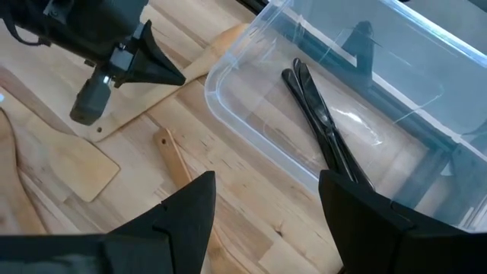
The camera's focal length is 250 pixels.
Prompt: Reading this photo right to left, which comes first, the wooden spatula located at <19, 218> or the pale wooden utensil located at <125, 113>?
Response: the pale wooden utensil

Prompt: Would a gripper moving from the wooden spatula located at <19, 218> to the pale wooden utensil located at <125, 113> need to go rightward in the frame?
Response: yes

